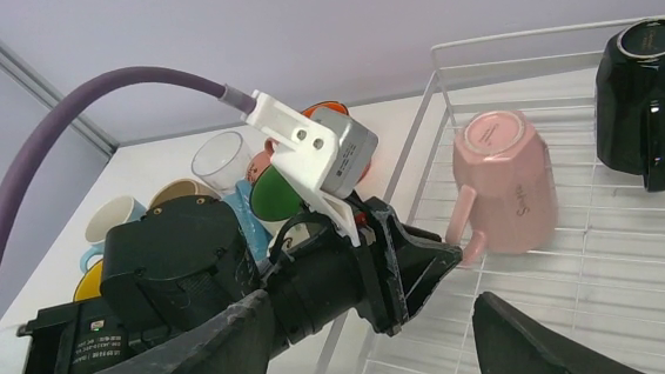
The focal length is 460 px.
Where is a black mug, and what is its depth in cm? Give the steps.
Location: (651, 71)
Edge pixels: (650, 20), (650, 191)
Apparent span = 191 − 20 = 171 px
True span ≈ 13.3 cm
Distance = focal length × true span ÷ apparent span = 460 × 13.3 ÷ 171 = 35.8 cm
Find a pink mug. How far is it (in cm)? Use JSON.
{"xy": [502, 160], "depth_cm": 34.4}
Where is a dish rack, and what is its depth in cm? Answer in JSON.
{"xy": [627, 280], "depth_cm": 40.8}
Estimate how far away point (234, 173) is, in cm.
61.4
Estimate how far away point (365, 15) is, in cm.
61.3
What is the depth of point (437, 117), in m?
0.630
